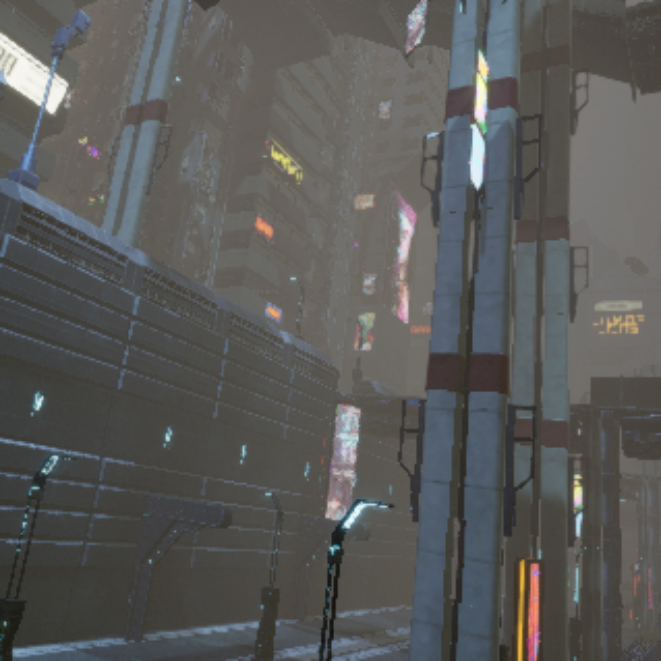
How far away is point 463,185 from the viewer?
2128cm

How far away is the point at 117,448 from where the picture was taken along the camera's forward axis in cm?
2338

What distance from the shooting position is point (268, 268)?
50.3 metres

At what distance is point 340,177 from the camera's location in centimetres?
6426

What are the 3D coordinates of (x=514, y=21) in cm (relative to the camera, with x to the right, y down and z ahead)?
(585, -1015, 2223)

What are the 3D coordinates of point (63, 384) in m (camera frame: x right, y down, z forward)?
(-8.97, 1.77, 21.15)

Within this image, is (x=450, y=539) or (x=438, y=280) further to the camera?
(x=438, y=280)

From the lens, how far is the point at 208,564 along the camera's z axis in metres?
27.8

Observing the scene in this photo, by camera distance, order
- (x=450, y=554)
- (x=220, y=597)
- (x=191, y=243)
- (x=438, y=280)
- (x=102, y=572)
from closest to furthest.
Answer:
(x=450, y=554)
(x=438, y=280)
(x=102, y=572)
(x=220, y=597)
(x=191, y=243)

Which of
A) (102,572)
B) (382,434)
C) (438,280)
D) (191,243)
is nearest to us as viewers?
(438,280)

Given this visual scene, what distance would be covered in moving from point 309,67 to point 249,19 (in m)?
11.6

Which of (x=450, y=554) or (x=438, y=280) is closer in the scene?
(x=450, y=554)

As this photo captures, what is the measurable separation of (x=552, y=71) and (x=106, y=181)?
31656mm

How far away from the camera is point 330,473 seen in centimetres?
3685

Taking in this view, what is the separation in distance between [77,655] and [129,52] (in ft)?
153

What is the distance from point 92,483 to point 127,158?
14915 millimetres

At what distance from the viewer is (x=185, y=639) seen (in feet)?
82.0

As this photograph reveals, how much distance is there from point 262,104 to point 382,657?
4014cm

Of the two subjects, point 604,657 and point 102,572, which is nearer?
point 102,572

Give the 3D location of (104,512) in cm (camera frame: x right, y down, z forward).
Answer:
(-805, 639, 2284)

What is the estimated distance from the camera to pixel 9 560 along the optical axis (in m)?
19.1

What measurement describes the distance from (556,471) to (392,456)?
1859 centimetres

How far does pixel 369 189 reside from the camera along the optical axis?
7788cm
